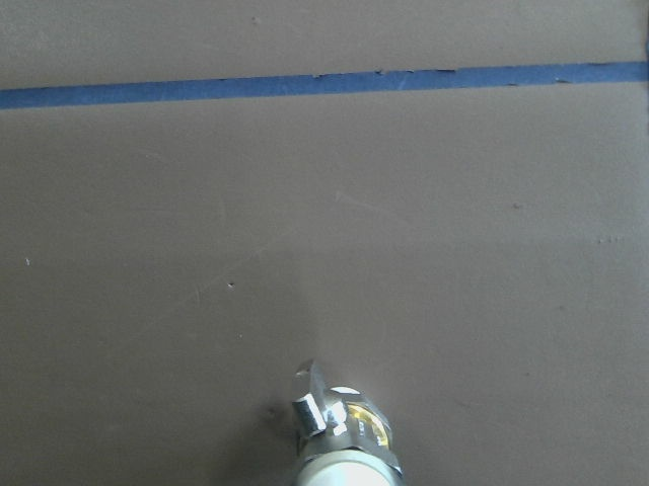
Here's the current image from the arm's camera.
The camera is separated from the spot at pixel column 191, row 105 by 0.234 metres.
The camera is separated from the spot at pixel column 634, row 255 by 0.230 metres.
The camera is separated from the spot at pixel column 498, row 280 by 0.231 metres.
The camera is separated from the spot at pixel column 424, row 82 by 0.233 metres.
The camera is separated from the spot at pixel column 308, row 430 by 0.174 metres.
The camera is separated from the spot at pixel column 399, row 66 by 0.233 metres.
